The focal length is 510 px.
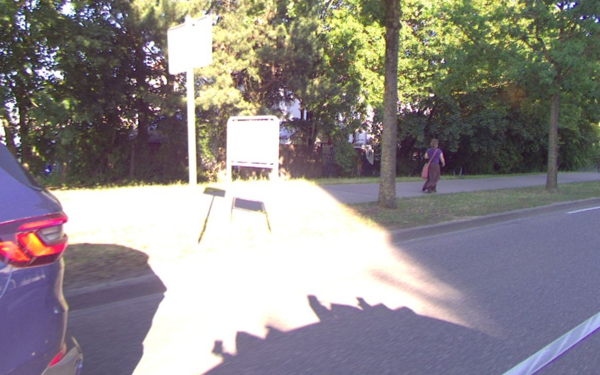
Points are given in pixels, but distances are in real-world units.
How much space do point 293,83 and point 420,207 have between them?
11.3 m

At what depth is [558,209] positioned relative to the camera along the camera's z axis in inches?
543

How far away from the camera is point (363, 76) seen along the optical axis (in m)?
24.5

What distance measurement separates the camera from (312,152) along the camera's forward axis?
2812 cm

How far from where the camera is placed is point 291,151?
2688 cm

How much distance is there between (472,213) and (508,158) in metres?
27.9

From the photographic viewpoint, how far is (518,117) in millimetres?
29435

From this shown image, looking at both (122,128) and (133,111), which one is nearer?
(133,111)

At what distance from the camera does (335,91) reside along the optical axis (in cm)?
2242

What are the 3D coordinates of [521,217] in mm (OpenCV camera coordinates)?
(4715, 580, 12048)

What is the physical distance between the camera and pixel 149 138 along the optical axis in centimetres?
2479

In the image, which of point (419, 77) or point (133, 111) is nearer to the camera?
point (133, 111)

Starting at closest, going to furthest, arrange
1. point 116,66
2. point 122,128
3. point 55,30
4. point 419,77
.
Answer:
1. point 55,30
2. point 116,66
3. point 122,128
4. point 419,77

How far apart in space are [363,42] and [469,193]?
36.5 feet

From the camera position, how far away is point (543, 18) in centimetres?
1753

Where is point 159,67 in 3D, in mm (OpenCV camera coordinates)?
(-5381, -4433, 19032)

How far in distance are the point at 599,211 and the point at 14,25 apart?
1825 centimetres

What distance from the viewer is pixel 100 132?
19135mm

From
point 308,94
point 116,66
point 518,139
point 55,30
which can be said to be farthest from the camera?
point 518,139

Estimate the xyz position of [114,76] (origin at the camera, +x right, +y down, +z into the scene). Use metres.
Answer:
(-6.51, -3.74, 17.17)

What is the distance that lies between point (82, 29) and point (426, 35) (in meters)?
23.1

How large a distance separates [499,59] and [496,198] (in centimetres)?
915

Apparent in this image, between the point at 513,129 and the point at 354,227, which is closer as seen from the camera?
the point at 354,227
